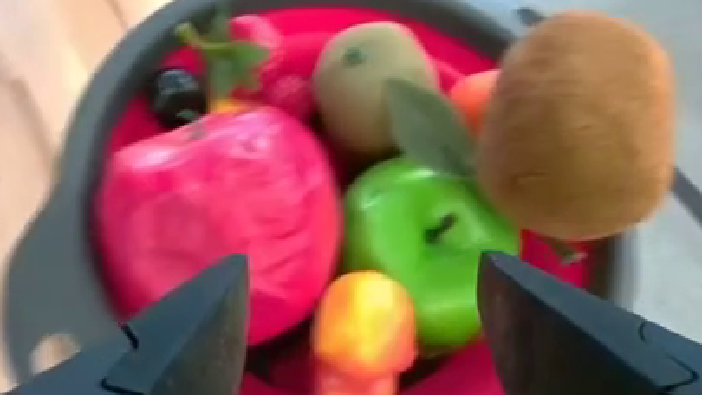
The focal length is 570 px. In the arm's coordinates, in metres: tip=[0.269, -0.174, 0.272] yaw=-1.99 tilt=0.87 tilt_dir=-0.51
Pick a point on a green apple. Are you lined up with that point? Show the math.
Green apple: pixel (427, 234)
Going straight down, the gripper lands at: (334, 363)
Gap right in the image ≈ 0.034 m
Gap up in the image ≈ 0.046 m
Image right, in the arm's axes = (cos(yaw), sin(yaw)) = (cos(-1.99), sin(-1.99)) = (-0.407, -0.913)
Image up, in the arm's axes = (-sin(yaw), cos(yaw)) = (0.913, -0.407)
Move = gap right × image right + gap up × image up = 0.034 × (-0.407, -0.913) + 0.046 × (0.913, -0.407) = (0.028, -0.050) m
New position = tip + move = (0.269, -0.174) + (0.028, -0.050) = (0.297, -0.224) m
Distance to move = √(0.028² + (-0.050)²) = 0.057 m
Lined up (within 0.02 m)? 0.057 ≥ 0.02, so no
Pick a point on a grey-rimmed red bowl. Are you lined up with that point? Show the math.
Grey-rimmed red bowl: pixel (84, 210)
Going straight down, the gripper lands at: (334, 363)
Gap right in the image ≈ -0.080 m
Gap up in the image ≈ 0.043 m
Image right, in the arm's axes = (cos(yaw), sin(yaw)) = (cos(-1.99), sin(-1.99)) = (-0.407, -0.913)
Image up, in the arm's axes = (-sin(yaw), cos(yaw)) = (0.913, -0.407)
Move = gap right × image right + gap up × image up = -0.080 × (-0.407, -0.913) + 0.043 × (0.913, -0.407) = (0.072, 0.056) m
New position = tip + move = (0.269, -0.174) + (0.072, 0.056) = (0.341, -0.118) m
Distance to move = √(0.072² + 0.056²) = 0.091 m
Lined up (within 0.02 m)? 0.091 ≥ 0.02, so no
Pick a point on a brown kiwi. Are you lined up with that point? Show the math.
Brown kiwi: pixel (578, 125)
Going straight down, the gripper lands at: (334, 363)
Gap right in the image ≈ 0.068 m
Gap up in the image ≈ 0.060 m
Image right, in the arm's axes = (cos(yaw), sin(yaw)) = (cos(-1.99), sin(-1.99)) = (-0.407, -0.913)
Image up, in the arm's axes = (-sin(yaw), cos(yaw)) = (0.913, -0.407)
Move = gap right × image right + gap up × image up = 0.068 × (-0.407, -0.913) + 0.060 × (0.913, -0.407) = (0.027, -0.087) m
New position = tip + move = (0.269, -0.174) + (0.027, -0.087) = (0.296, -0.261) m
Distance to move = √(0.027² + (-0.087)²) = 0.091 m
Lined up (within 0.02 m)? 0.091 ≥ 0.02, so no
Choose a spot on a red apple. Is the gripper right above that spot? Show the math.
Red apple: pixel (219, 217)
Going straight down, the gripper lands at: (334, 363)
Gap right in the image ≈ -0.035 m
Gap up in the image ≈ 0.032 m
Image right, in the arm's axes = (cos(yaw), sin(yaw)) = (cos(-1.99), sin(-1.99)) = (-0.407, -0.913)
Image up, in the arm's axes = (-sin(yaw), cos(yaw)) = (0.913, -0.407)
Move = gap right × image right + gap up × image up = -0.035 × (-0.407, -0.913) + 0.032 × (0.913, -0.407) = (0.043, 0.019) m
New position = tip + move = (0.269, -0.174) + (0.043, 0.019) = (0.312, -0.155) m
Distance to move = √(0.043² + 0.019²) = 0.047 m
Lined up (within 0.02 m)? 0.047 ≥ 0.02, so no
